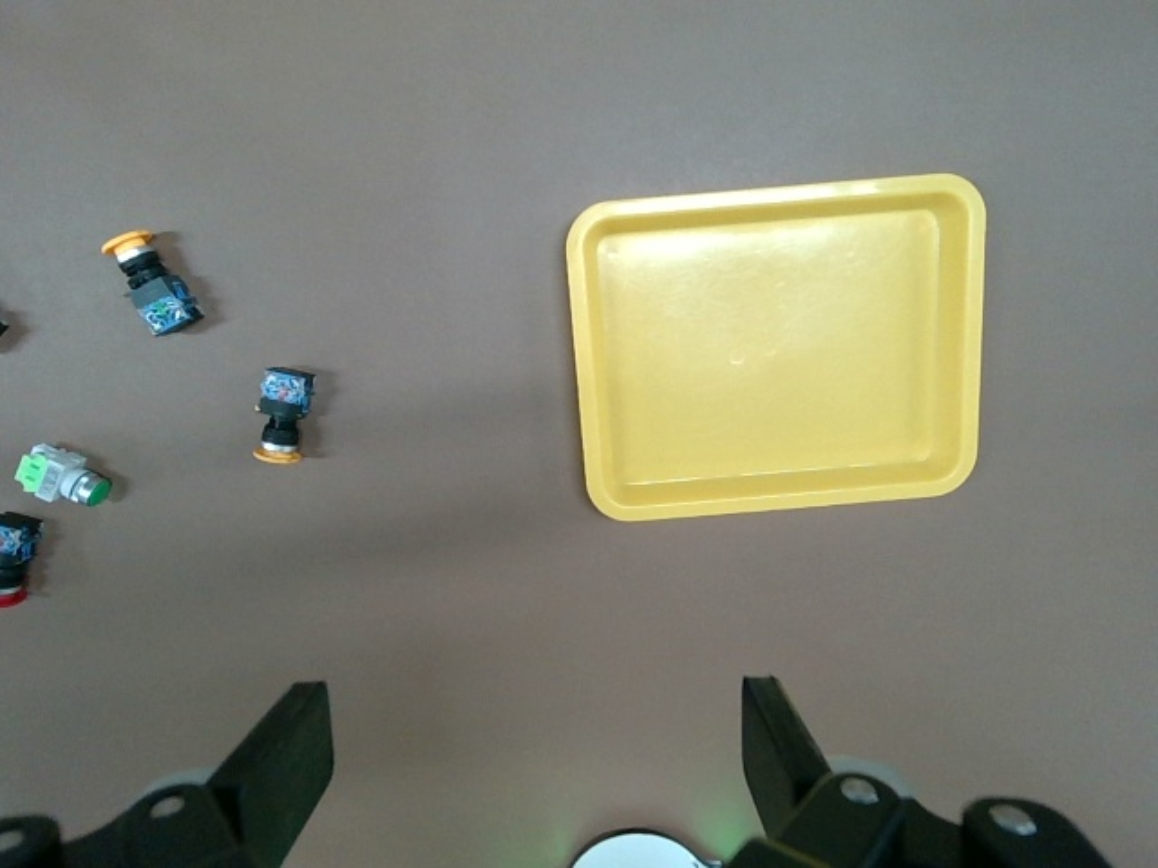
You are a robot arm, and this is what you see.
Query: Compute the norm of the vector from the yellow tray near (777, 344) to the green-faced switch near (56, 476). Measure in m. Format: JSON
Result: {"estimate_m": 0.624}
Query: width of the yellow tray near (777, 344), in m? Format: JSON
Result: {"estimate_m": 0.333}
